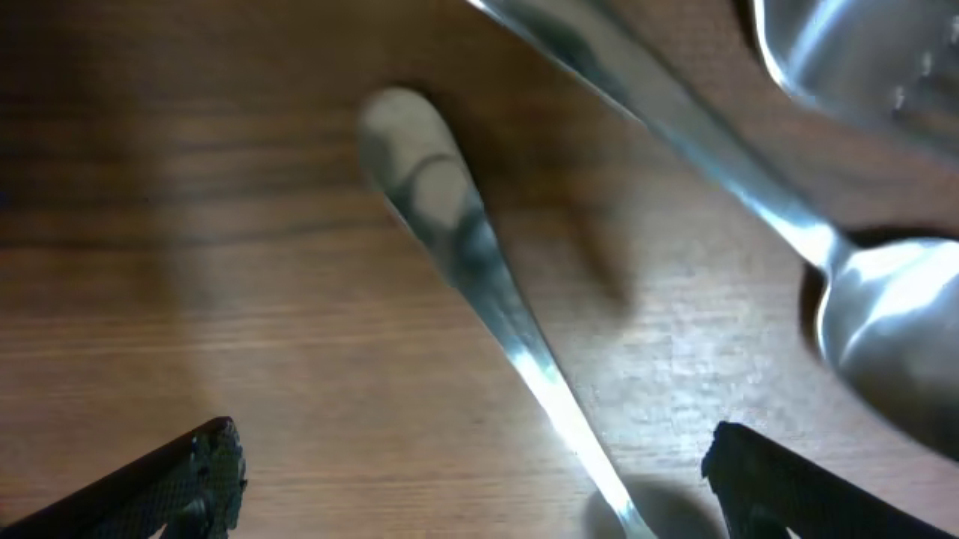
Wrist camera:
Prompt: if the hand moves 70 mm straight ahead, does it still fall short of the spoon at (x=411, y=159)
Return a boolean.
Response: False

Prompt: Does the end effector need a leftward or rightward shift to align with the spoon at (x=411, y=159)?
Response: left

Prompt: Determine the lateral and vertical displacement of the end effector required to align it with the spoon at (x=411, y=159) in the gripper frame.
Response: Left 14 mm; up 49 mm

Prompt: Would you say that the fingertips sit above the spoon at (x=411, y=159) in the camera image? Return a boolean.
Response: False

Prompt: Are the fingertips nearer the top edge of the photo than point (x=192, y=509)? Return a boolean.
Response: True

